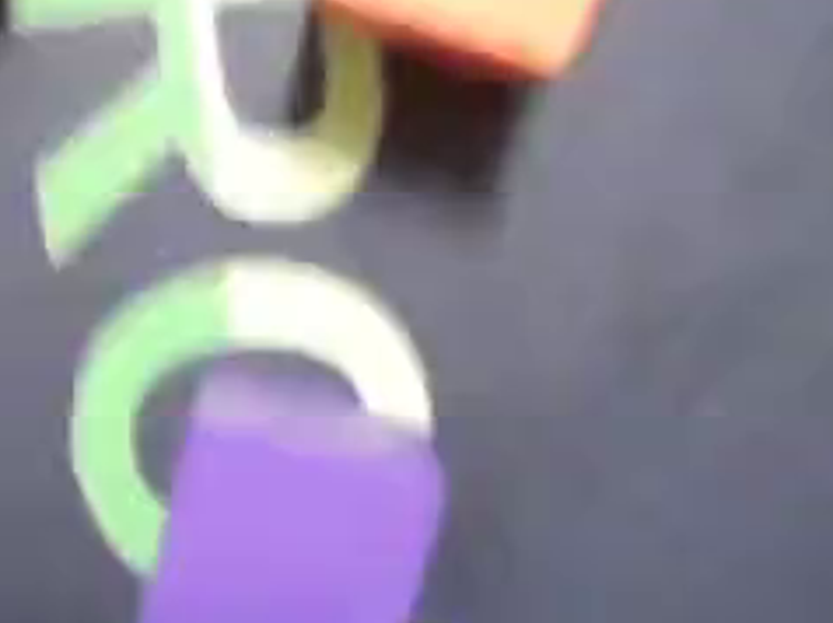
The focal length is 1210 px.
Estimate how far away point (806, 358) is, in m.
0.133
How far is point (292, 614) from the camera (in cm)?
11.4
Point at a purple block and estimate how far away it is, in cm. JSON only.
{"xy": [306, 505], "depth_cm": 11.3}
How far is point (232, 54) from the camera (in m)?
0.129
